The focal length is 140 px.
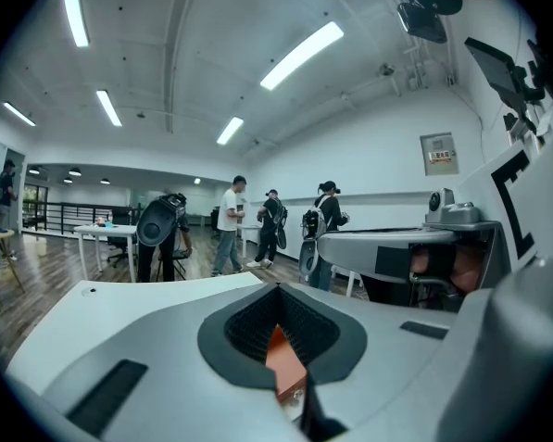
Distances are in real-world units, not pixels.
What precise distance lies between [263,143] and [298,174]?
1408 millimetres

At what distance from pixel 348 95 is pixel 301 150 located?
1.55m

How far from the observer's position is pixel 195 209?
5.11m

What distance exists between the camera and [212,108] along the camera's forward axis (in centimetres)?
258.1

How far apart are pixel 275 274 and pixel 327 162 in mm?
2342

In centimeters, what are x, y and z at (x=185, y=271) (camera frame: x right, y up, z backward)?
(-156.7, -88.1, -212.1)

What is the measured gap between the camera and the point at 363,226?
2026 millimetres

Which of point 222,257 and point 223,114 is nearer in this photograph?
point 222,257

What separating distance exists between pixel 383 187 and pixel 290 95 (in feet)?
7.83

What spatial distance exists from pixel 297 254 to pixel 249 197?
2.71m

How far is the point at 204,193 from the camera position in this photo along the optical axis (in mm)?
5126

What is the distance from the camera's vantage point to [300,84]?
73.06 inches

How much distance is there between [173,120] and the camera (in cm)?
275.5

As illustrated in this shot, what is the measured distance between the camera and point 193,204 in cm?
500.9

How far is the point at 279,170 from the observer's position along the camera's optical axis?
11.826 ft

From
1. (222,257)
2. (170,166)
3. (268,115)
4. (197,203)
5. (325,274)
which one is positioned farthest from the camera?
(197,203)

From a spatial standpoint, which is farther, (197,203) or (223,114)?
(197,203)

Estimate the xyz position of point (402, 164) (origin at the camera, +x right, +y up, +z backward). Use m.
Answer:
(1.783, 0.780, -1.487)

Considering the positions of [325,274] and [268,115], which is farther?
[268,115]

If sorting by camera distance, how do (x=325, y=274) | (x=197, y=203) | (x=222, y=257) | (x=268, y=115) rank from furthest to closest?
(x=197, y=203) → (x=268, y=115) → (x=222, y=257) → (x=325, y=274)

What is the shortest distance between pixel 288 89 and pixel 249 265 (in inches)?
138.80

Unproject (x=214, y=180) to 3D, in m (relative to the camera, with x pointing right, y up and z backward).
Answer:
(-2.095, 1.365, -4.376)

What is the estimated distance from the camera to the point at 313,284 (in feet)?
6.33
